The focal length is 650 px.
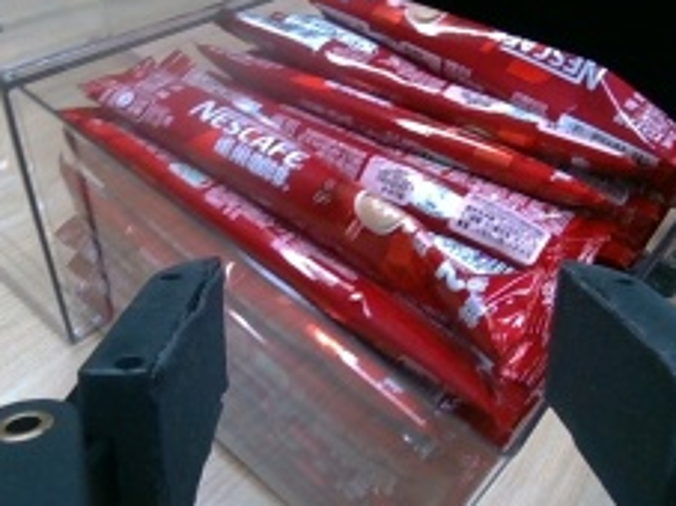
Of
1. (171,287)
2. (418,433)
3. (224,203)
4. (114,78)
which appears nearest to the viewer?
(171,287)

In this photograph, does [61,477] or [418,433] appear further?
[418,433]

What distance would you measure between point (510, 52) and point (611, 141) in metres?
0.04

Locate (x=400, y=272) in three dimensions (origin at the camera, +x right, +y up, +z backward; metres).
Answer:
(0.014, -0.004, -0.147)

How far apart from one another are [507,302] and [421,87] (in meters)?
0.09

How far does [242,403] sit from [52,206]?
0.274 ft

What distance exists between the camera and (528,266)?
0.540 feet

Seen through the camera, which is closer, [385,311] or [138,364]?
[138,364]

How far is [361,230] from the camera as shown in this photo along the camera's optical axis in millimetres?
148

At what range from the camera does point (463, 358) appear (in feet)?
0.46

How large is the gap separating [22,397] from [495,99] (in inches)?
7.48

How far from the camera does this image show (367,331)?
14.6 centimetres

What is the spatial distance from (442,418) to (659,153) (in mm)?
108

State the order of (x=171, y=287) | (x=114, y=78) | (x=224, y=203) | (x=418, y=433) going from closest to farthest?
(x=171, y=287), (x=418, y=433), (x=224, y=203), (x=114, y=78)

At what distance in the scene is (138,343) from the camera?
0.08 meters

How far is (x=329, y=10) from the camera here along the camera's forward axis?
0.23 metres

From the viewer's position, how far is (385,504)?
0.16m

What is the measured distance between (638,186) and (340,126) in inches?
3.49

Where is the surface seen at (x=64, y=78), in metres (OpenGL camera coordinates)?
(-0.075, 0.048, -0.176)

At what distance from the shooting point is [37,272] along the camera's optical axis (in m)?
0.22

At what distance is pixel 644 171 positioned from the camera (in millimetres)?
184

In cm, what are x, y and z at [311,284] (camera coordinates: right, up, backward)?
(-0.6, -0.7, -15.2)
